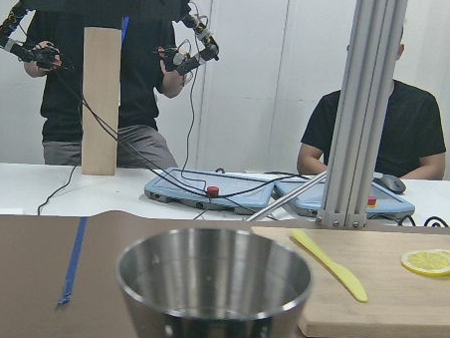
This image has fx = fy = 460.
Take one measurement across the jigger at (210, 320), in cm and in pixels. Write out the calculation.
Actual size ~ 3.8 cm
Endpoints: (132, 320), (297, 320)
Size in pixels = 297 - 132 = 165 px
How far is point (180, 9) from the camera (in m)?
1.201
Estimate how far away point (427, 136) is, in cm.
174.3
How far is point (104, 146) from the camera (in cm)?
127.2
